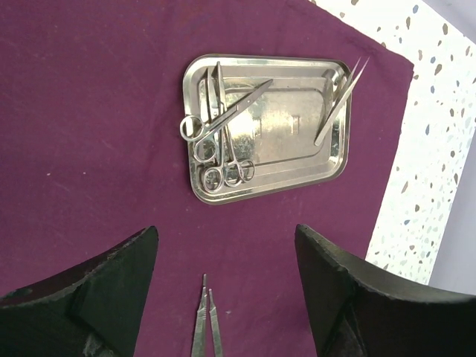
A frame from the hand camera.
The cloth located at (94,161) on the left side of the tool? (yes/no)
yes

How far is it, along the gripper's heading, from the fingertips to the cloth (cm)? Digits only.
11.8

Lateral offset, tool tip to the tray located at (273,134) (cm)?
4.9 to the right

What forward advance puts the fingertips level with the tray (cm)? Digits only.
21.0

